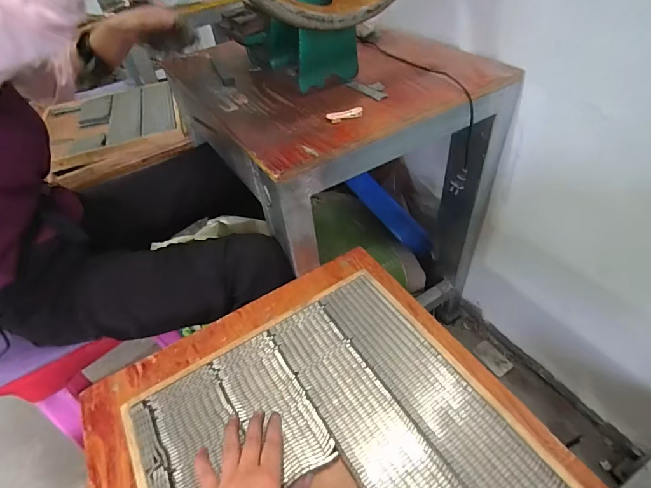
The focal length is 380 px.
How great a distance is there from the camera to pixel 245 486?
35.0 cm

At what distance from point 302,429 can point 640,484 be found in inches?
30.56

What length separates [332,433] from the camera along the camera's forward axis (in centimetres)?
45.0

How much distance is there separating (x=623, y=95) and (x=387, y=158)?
0.384m

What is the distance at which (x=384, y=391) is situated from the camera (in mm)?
479

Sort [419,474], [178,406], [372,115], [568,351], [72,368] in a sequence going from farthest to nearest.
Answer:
[568,351] > [72,368] > [372,115] > [178,406] > [419,474]

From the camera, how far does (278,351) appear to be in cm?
53.3

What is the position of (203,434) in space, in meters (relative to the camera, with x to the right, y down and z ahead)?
(-0.149, 0.234, 0.460)

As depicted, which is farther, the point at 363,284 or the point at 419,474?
the point at 363,284

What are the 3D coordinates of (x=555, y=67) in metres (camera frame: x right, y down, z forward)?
(0.404, -0.310, 0.660)

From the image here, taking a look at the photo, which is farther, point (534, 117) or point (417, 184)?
point (417, 184)

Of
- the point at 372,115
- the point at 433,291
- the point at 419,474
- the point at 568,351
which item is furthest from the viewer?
the point at 433,291

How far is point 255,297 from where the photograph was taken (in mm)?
644

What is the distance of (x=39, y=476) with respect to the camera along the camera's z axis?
93.5 centimetres

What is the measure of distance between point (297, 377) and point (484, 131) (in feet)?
1.902

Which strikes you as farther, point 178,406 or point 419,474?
point 178,406

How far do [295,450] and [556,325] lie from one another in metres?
0.761

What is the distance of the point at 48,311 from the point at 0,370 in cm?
16.4

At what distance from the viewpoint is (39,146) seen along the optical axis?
1.989ft

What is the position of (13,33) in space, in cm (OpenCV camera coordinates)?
(-27.9, -18.8, 33.5)

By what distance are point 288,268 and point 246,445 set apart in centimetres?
31.0

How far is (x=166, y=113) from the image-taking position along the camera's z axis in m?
1.089

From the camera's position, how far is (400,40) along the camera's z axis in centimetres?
82.2
